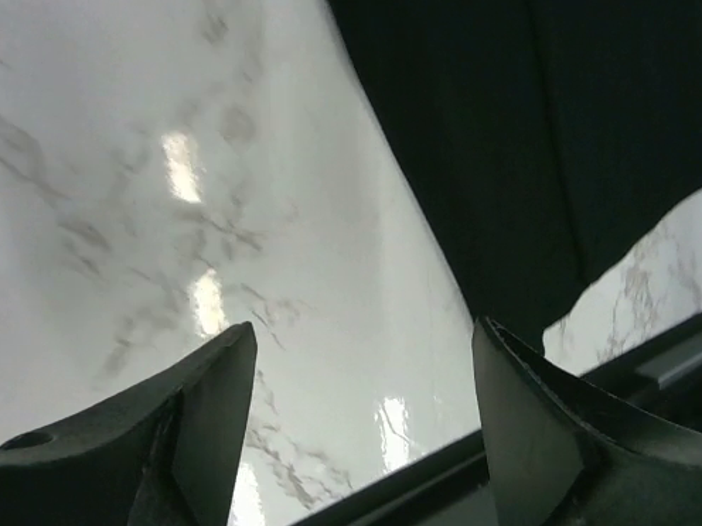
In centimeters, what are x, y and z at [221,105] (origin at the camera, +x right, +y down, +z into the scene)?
(-4.3, -5.2, 18.4)

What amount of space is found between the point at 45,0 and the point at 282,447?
17.4 cm

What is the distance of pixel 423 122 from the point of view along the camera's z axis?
0.23 metres

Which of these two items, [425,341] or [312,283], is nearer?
[312,283]

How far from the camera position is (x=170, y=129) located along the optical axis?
17.8 centimetres

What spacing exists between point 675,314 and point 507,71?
247mm

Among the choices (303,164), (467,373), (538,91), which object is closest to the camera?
(303,164)

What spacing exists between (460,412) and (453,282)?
7.2 centimetres

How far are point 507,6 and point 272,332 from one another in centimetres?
16.9

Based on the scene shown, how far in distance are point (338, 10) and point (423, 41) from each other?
0.04 meters

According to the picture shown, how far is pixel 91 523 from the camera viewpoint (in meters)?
0.06

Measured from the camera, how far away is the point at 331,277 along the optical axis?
22.2cm

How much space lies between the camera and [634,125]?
304mm

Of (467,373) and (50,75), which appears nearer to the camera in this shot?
(50,75)

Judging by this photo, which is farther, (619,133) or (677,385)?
(677,385)

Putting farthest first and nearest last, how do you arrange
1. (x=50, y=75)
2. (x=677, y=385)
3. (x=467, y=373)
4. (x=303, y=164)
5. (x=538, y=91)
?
(x=677, y=385) → (x=467, y=373) → (x=538, y=91) → (x=303, y=164) → (x=50, y=75)

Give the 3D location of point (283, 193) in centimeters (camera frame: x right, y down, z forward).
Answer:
(-2.4, -2.5, 20.3)

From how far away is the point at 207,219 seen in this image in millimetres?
190

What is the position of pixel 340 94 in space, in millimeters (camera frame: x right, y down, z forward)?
(-4, -63, 207)

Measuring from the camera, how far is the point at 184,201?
18.5 cm

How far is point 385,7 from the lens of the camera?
203 mm

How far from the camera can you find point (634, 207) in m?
0.32

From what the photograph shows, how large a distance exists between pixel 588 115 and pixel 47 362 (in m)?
0.26
